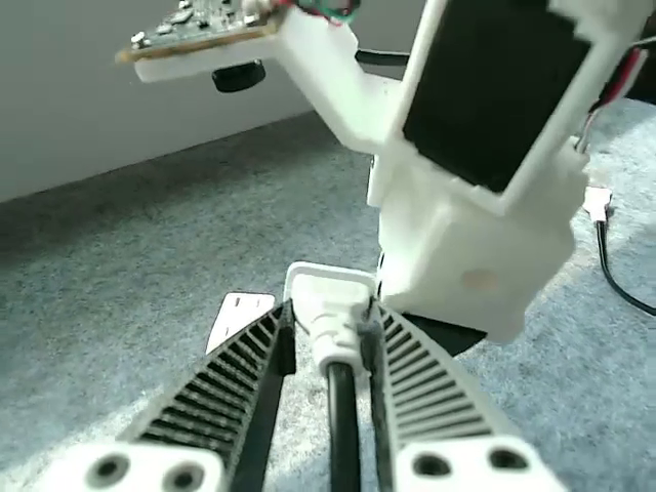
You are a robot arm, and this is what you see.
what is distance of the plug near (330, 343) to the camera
Roughly 11.4 cm from the viewpoint.
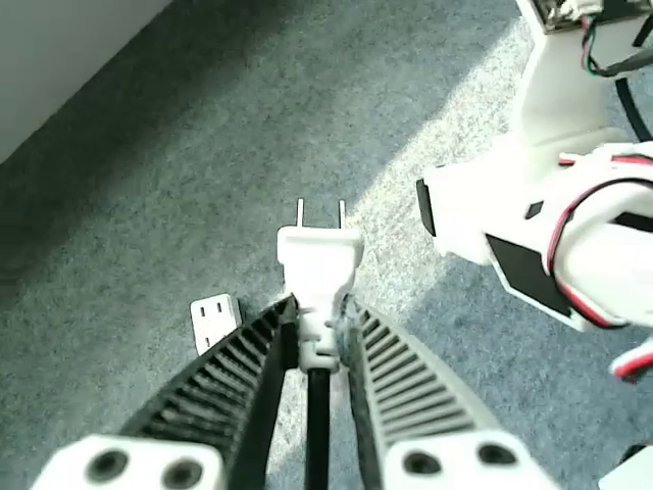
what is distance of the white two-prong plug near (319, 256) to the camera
Roughly 13.4 cm from the viewpoint.
